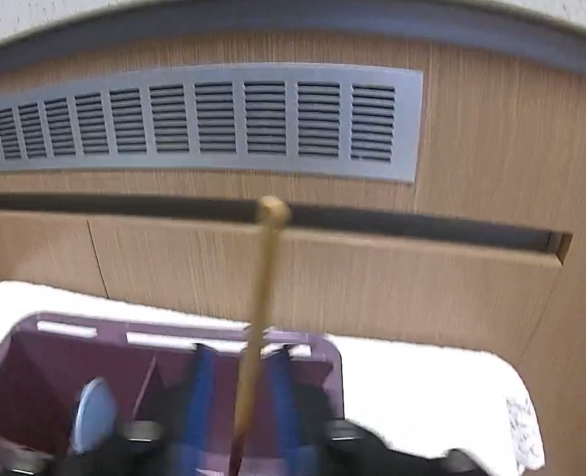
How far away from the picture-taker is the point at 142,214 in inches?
13.03

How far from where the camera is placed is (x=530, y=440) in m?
0.30

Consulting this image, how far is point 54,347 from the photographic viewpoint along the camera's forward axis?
183 mm

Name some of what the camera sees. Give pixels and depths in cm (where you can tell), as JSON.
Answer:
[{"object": "spoon", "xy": [95, 423]}, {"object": "white cloth", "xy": [420, 382], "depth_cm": 29.1}, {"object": "wooden chopstick", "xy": [259, 325]}, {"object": "purple two-compartment utensil holder", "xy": [22, 382], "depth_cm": 17.6}]

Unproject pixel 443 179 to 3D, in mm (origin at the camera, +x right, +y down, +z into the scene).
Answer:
(110, -42, 265)

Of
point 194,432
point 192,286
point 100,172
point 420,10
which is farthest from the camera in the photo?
point 192,286

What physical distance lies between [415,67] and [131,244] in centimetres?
28.4

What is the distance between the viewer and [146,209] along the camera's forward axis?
32.8 centimetres

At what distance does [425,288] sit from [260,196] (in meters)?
0.15

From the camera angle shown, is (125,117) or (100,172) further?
(100,172)

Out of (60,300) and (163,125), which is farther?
(60,300)

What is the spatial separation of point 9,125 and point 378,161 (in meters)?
0.34

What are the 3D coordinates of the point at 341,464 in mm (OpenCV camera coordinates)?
(12, 47, 71)

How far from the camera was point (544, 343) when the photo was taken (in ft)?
1.03

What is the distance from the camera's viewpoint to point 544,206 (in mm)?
258

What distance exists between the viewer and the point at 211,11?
0.23m

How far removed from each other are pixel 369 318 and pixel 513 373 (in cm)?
15.9

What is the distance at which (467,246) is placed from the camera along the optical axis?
0.963ft
